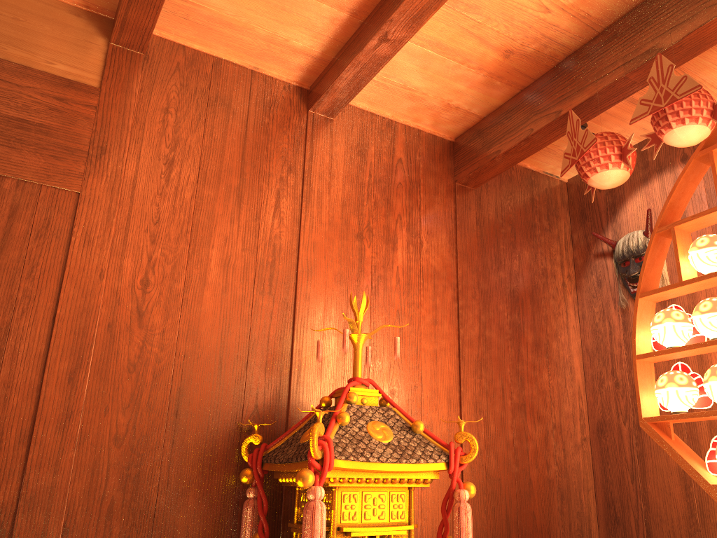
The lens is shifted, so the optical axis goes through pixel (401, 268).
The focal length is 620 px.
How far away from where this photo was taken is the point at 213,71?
8.29ft

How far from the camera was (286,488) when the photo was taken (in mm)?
2208

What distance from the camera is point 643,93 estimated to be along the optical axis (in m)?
2.80

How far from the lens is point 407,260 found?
9.18ft

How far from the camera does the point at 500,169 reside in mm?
2950

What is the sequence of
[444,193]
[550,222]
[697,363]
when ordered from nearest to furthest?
[697,363] → [444,193] → [550,222]

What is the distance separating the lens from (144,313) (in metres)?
2.12

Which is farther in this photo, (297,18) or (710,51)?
(710,51)

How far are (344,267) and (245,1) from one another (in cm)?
108

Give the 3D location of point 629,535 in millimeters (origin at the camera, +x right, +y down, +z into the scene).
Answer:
(1038, 1217, 2827)

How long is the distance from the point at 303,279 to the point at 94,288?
76 centimetres

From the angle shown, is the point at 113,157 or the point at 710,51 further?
the point at 710,51

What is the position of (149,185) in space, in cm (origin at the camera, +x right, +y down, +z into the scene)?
(-92, -30, 225)

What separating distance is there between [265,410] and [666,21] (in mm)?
1980

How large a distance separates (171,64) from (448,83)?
1150 millimetres

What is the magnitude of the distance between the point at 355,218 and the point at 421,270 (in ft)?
1.28

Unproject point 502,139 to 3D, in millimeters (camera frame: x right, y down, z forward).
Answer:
(460, -590, 2829)

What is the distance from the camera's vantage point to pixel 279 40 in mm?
2480

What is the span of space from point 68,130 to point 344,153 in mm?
1096

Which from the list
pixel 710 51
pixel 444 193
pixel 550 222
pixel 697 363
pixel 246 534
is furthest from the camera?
pixel 550 222

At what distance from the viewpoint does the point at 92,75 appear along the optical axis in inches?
88.7

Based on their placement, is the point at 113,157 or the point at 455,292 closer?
the point at 113,157

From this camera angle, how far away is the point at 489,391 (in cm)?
284
